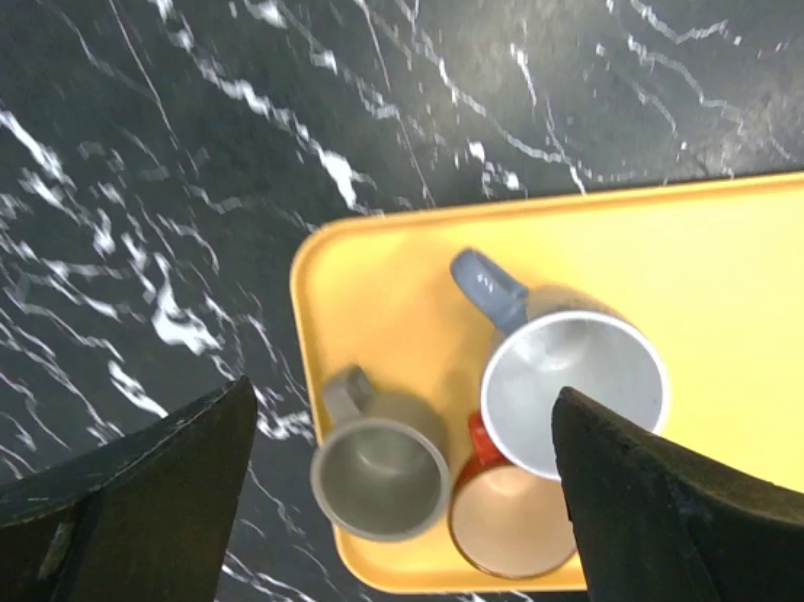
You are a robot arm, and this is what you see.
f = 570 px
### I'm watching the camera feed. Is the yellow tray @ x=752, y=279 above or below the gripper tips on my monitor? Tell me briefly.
In the 2D image, the yellow tray @ x=752, y=279 is above the gripper tips.

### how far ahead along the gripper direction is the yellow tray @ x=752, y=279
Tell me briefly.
4.4 in ahead.

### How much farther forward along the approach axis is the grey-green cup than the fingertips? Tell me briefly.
Around 2.2 in forward.

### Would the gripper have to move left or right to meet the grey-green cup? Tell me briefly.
Left for the grey-green cup.

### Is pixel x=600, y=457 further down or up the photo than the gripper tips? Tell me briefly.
In the photo, pixel x=600, y=457 appears further down.

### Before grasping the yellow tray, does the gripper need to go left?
No.

